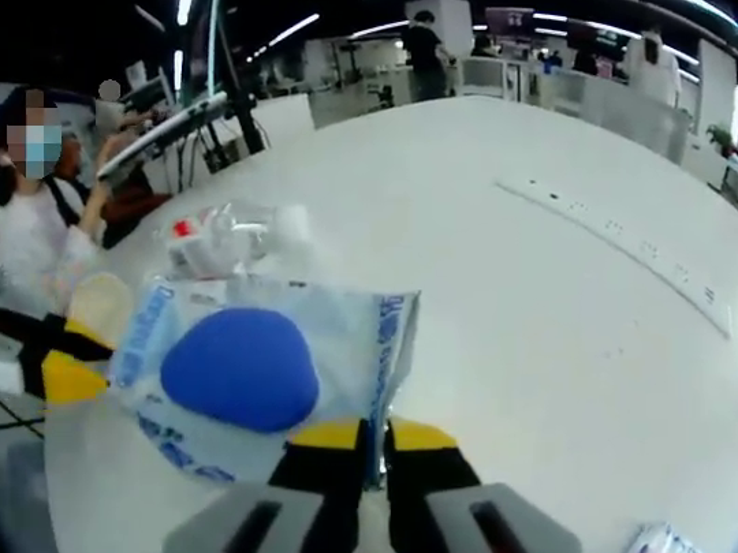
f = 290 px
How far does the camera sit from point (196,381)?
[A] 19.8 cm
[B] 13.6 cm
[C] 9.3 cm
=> [B]
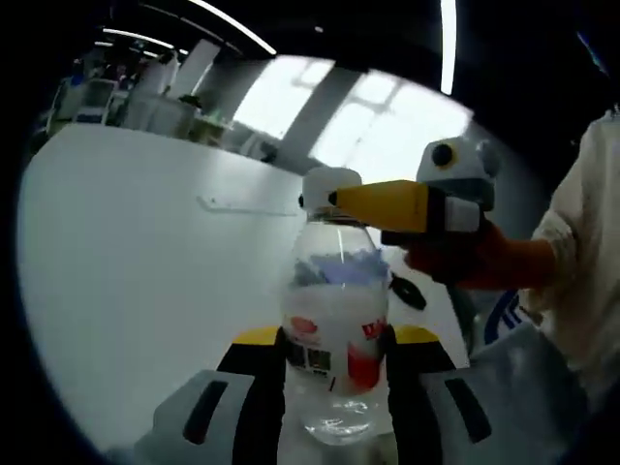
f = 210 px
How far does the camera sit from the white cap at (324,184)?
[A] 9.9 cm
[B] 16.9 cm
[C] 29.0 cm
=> [A]
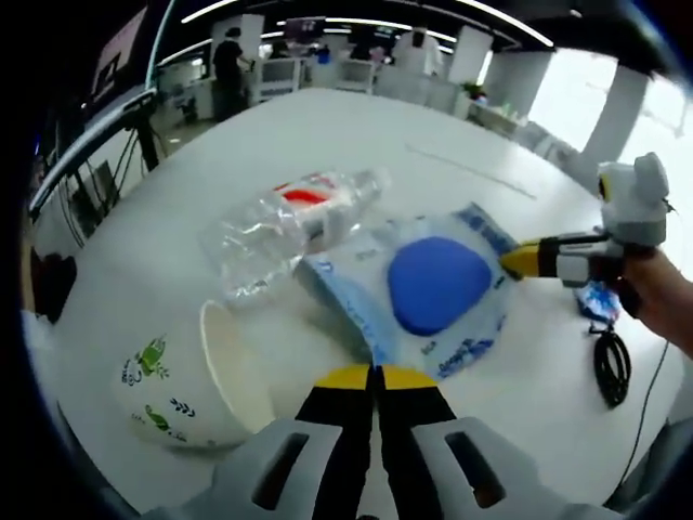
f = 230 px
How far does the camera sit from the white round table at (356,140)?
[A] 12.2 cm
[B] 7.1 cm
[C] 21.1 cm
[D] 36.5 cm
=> [D]
